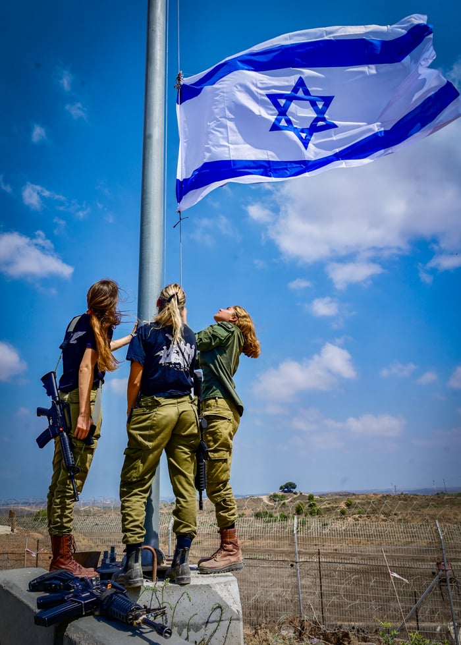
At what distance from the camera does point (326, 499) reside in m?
39.9

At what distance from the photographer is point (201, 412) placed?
3744mm

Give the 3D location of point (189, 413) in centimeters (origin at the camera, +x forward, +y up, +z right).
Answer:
(332, -61, -28)

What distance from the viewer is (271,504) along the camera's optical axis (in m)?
37.2

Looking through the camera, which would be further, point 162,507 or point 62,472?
point 162,507

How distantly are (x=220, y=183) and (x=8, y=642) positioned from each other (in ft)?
15.6

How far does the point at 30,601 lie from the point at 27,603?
0.02 metres

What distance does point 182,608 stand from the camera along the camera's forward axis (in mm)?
2881

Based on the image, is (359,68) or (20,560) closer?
(359,68)

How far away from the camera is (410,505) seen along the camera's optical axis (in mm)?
36031

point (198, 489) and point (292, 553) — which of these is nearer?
point (198, 489)

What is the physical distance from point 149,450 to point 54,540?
90 cm

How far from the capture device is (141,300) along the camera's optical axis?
4.05m

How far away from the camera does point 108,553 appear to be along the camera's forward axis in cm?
363

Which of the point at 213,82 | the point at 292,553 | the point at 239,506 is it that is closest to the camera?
the point at 213,82

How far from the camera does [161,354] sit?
339cm

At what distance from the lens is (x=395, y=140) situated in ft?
20.5

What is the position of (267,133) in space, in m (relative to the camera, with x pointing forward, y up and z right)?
(6.39, 2.45, 0.48)

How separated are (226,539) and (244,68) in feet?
18.8

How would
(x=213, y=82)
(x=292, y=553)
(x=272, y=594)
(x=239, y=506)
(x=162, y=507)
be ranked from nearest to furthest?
(x=213, y=82)
(x=272, y=594)
(x=292, y=553)
(x=162, y=507)
(x=239, y=506)

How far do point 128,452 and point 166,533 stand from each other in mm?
10036

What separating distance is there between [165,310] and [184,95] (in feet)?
12.7

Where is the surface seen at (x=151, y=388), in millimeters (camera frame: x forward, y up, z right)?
(3309, -441, -527)
